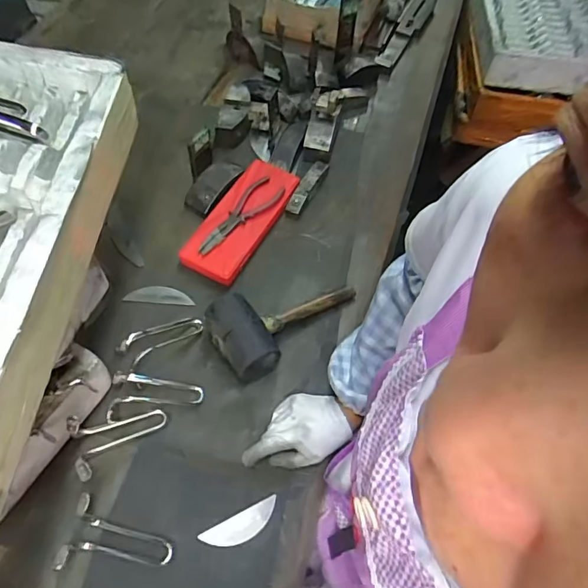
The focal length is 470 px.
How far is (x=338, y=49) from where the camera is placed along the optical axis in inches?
43.26

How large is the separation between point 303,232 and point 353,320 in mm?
183

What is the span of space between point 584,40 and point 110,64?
1.323 metres

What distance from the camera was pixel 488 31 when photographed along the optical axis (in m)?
1.409

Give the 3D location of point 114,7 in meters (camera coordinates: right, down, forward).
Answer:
(-0.470, -0.751, 1.228)

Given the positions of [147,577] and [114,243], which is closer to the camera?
[147,577]

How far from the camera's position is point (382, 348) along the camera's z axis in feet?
1.856

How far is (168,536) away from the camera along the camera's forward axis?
55.4 cm

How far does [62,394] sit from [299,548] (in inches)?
13.48

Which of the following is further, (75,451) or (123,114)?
(75,451)

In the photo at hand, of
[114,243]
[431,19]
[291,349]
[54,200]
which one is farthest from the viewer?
[431,19]

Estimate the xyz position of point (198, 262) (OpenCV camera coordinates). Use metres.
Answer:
(-0.157, -0.052, 0.764)

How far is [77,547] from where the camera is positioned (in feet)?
1.790

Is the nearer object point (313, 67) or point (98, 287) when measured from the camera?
point (98, 287)

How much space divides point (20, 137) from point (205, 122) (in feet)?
1.857

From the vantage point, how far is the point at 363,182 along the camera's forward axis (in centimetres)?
93.3

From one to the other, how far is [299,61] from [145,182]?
494 millimetres

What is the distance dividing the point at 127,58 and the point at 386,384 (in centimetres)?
107.8

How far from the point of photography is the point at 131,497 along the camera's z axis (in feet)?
1.912

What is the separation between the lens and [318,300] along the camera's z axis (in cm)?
73.2

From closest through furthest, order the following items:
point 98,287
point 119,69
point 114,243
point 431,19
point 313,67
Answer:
1. point 119,69
2. point 98,287
3. point 114,243
4. point 313,67
5. point 431,19

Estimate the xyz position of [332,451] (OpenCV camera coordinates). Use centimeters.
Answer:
(5.0, 20.6, 60.9)

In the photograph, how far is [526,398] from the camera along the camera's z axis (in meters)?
0.070
